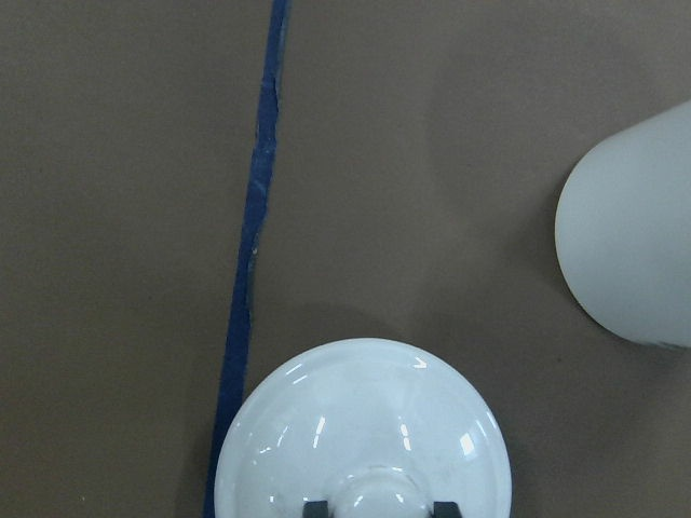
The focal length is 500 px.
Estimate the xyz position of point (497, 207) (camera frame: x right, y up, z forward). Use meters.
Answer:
(0.067, 0.024, 0.222)

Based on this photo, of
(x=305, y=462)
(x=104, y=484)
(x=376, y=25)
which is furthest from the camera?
(x=376, y=25)

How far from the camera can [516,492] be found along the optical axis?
21.6 cm

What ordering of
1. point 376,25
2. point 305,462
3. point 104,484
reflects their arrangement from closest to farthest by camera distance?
point 305,462 → point 104,484 → point 376,25

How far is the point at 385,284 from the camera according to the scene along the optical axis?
0.215 m

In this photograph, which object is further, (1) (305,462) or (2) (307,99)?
(2) (307,99)

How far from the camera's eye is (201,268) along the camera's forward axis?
20.7 centimetres

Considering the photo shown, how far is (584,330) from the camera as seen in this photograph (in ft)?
0.735

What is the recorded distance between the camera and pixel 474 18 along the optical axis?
22.5 centimetres

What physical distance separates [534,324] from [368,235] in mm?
83

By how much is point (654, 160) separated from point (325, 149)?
0.122m

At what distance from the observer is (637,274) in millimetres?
176

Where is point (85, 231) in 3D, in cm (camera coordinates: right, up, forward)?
(-10.5, 1.2, 20.3)

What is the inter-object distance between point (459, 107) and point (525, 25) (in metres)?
0.050

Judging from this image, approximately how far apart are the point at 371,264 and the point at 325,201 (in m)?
0.034

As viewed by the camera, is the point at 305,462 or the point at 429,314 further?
the point at 429,314

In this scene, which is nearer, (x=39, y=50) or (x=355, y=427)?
(x=355, y=427)

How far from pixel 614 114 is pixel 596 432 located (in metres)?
0.144

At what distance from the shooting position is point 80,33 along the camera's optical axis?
0.675ft

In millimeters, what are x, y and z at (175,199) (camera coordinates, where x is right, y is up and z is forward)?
(-70, 26, 207)

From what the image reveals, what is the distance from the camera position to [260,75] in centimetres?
21.3

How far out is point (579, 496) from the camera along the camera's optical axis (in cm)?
22.0
